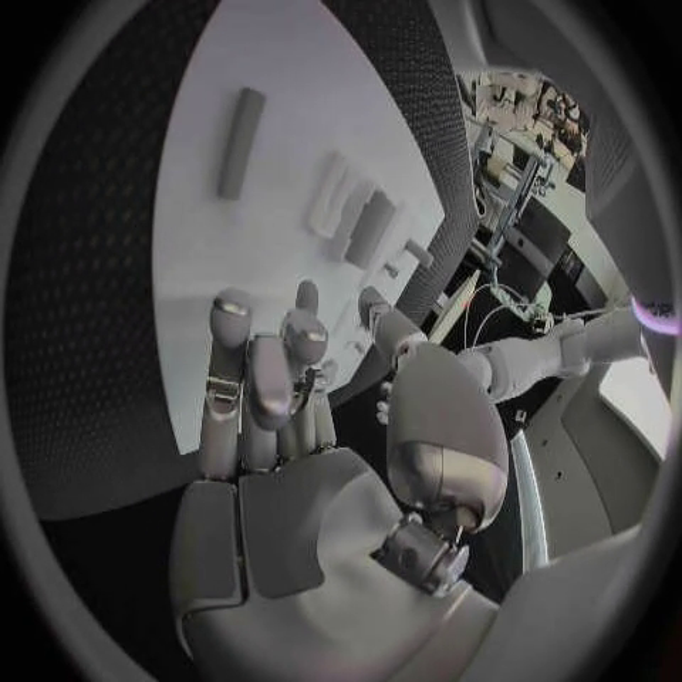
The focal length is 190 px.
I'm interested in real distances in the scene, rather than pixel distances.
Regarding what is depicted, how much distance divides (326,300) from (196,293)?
140 millimetres

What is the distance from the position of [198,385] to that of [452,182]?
0.44m

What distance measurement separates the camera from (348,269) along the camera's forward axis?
215 millimetres

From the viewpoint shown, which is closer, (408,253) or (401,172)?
(401,172)

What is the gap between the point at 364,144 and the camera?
0.13 metres

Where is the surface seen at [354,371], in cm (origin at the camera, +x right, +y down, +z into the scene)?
(4.5, 6.3, 46.5)

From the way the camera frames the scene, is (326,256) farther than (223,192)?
Yes

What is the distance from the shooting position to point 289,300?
18.6cm

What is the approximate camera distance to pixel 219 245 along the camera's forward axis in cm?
11.0

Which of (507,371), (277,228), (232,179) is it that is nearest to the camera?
(232,179)

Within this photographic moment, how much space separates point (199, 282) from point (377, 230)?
0.487ft

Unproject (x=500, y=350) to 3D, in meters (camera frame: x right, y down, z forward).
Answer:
(0.358, 0.018, 0.325)

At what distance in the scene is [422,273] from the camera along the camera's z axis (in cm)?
39.3

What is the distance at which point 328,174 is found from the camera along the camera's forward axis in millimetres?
129

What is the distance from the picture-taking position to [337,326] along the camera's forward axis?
0.28 metres

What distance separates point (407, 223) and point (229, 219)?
0.712 ft

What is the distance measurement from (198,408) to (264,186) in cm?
19.8

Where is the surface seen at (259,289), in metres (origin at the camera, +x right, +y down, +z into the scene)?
(-0.066, -0.035, 0.155)

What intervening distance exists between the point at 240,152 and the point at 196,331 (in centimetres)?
11.5

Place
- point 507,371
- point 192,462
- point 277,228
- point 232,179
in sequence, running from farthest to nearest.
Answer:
point 507,371, point 192,462, point 277,228, point 232,179

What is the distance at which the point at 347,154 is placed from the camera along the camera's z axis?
0.412ft

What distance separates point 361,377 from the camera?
0.56m

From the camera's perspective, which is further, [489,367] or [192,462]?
[489,367]
